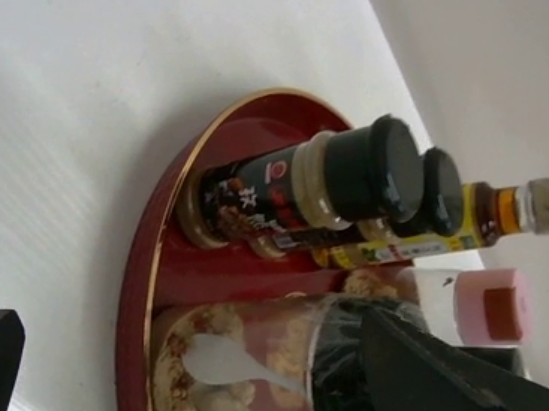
> How far apart, point to point, are the surface at (397, 139) and the surface at (540, 100), in metres? Answer in JSON.
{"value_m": 0.422}
> How far is the surface at (397, 139) from me, looking through this camera, in metres? Answer in JSON.
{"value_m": 0.231}
> Depth reading at the surface at (449, 186), in metres? Answer in JSON.
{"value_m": 0.275}
> Depth estimate for the surface at (540, 100), please. In metres, please. Answer in JSON.
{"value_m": 0.593}
> What depth does the camera see the surface at (59, 90) at, in metres? Answer in JSON.
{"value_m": 0.231}
